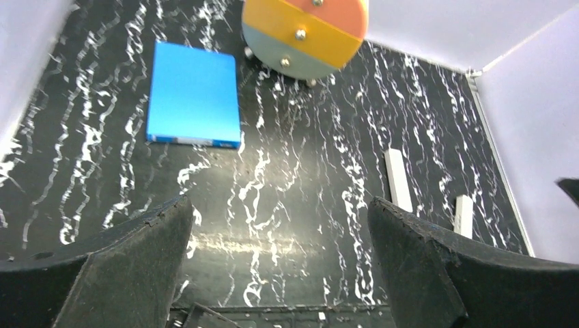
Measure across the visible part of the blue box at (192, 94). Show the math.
Physical size ≈ 15.8 cm
Opposite edges: (151, 91), (237, 98)
Apparent size = √((237 - 151)² + (98 - 91)²) = 86 px
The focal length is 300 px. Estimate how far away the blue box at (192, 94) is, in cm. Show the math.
Depth = focal length · physical size / apparent size = 300 · 15.8 / 86 = 55.1 cm
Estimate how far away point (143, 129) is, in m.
0.511
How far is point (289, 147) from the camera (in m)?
0.609
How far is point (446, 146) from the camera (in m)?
0.798
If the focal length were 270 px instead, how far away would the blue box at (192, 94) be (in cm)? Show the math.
Depth = focal length · physical size / apparent size = 270 · 15.8 / 86 = 49.6 cm
